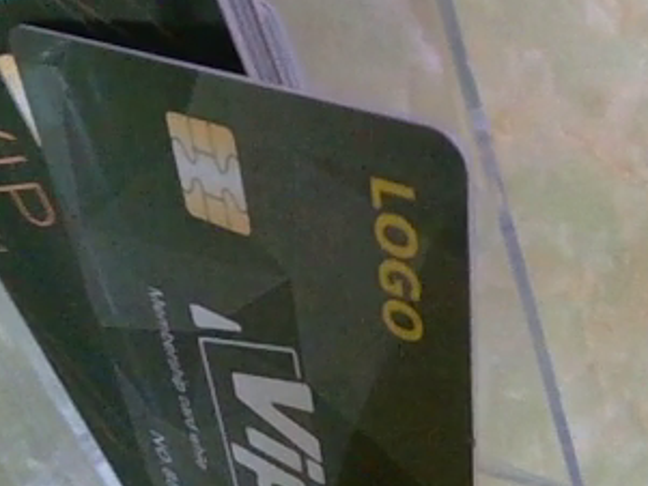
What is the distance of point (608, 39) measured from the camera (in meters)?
0.28

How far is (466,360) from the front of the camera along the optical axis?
69 millimetres

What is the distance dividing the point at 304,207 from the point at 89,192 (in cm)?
3.7

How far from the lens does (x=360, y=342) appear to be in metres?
0.08

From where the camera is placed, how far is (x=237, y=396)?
0.325ft

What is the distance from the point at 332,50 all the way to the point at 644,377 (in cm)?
20.0

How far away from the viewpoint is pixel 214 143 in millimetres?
80

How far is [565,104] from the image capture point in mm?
267

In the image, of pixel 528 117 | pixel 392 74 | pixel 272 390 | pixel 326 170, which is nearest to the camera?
pixel 326 170

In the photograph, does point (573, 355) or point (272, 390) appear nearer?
point (272, 390)

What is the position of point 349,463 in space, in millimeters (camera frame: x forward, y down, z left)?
(87, 23, -3)

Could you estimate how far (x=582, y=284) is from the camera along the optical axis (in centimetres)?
28.9

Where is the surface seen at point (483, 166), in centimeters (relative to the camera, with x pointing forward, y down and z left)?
(24.7, -2.3, -4.8)

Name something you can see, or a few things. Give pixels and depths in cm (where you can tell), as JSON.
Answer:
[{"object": "dark credit card", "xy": [259, 302], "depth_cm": 8.6}, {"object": "clear tray", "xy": [506, 269]}]

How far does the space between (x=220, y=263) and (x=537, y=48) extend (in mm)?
194

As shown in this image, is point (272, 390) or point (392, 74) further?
point (392, 74)

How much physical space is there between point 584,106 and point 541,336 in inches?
3.10

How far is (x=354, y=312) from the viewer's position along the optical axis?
0.08 metres
